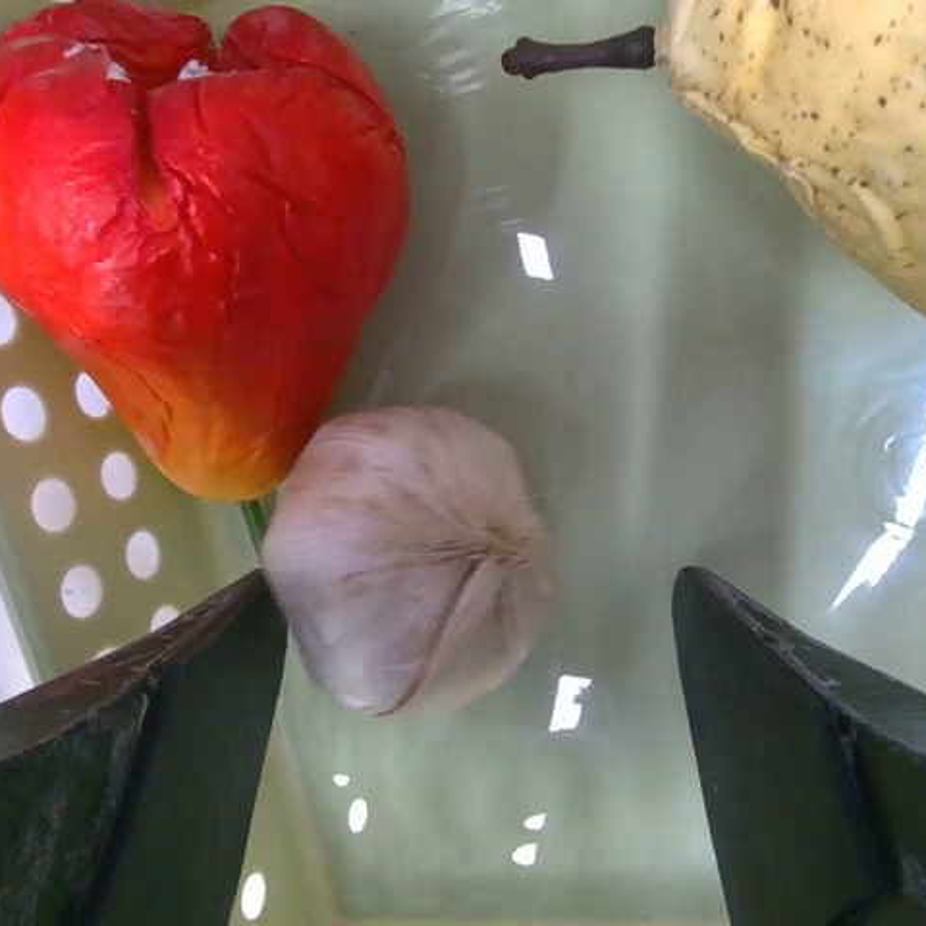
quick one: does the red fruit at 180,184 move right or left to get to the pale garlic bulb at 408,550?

right

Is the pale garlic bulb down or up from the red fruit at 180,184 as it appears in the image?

down

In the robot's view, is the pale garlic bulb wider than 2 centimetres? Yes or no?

yes

